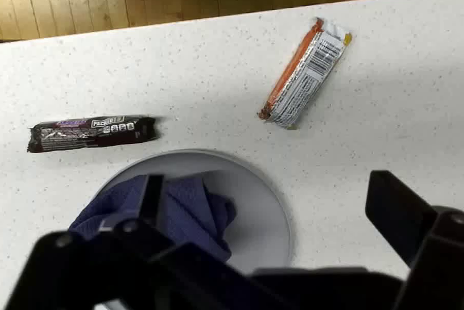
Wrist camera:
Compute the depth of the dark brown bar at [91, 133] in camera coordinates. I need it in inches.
Roughly 15.8 inches from the viewpoint.

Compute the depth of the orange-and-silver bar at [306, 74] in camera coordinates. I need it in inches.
Roughly 15.5 inches from the viewpoint.

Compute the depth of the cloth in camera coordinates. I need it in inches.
Roughly 15.3 inches from the viewpoint.

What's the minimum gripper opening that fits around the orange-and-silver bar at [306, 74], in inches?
1.7 inches or so.

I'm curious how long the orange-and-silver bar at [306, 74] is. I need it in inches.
About 4.7 inches.

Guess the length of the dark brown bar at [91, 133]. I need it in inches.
I'd say 5.3 inches.

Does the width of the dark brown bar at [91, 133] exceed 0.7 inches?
yep

